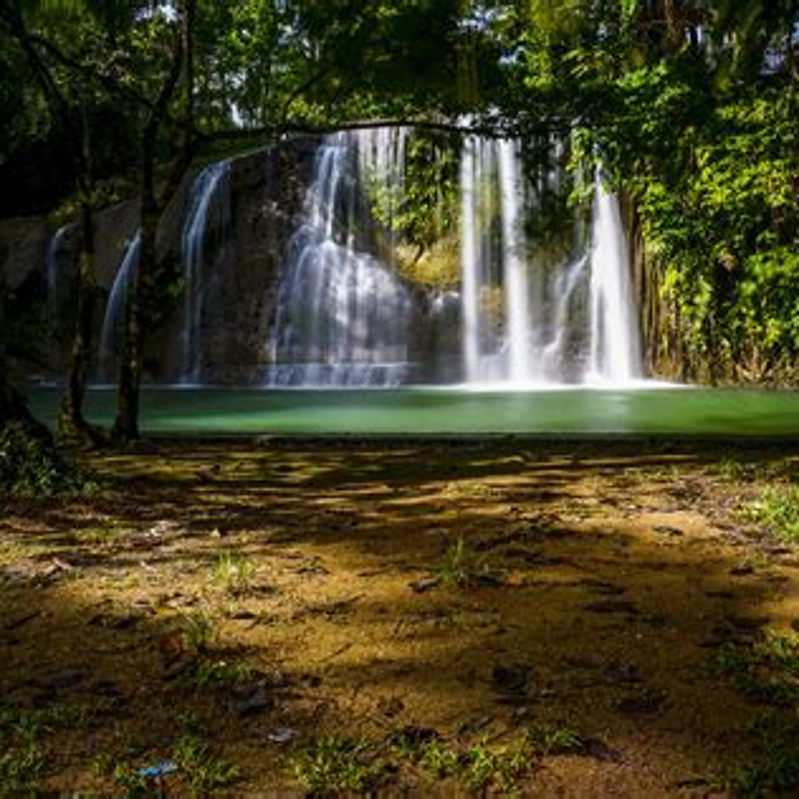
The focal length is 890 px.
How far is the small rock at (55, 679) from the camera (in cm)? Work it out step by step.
Edges: (33, 682), (83, 674)
Real size ≈ 15.3 cm
Size in the image = sqrt((83 - 33)^2 + (682 - 674)^2) = 51 px
Distance from the camera = focal length * real size / size in the image = 890 * 15.3 / 51 = 267.0 cm
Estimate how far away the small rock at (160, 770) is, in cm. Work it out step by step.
Edges: (138, 772), (178, 766)
Real size ≈ 9.9 cm
Size in the image = sqrt((178 - 138)^2 + (772 - 766)^2) = 40 px
Distance from the camera = focal length * real size / size in the image = 890 * 9.9 / 40 = 220.3 cm
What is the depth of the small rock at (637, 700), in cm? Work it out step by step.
Edges: (616, 708), (666, 697)
Real size ≈ 13.9 cm
Size in the image = sqrt((666 - 616)^2 + (708 - 697)^2) = 51 px
Distance from the camera = focal length * real size / size in the image = 890 * 13.9 / 51 = 242.6 cm
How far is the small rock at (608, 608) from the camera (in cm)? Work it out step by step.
Edges: (584, 607), (639, 610)
Real size ≈ 19.8 cm
Size in the image = sqrt((639 - 584)^2 + (610 - 607)^2) = 55 px
Distance from the camera = focal length * real size / size in the image = 890 * 19.8 / 55 = 320.4 cm
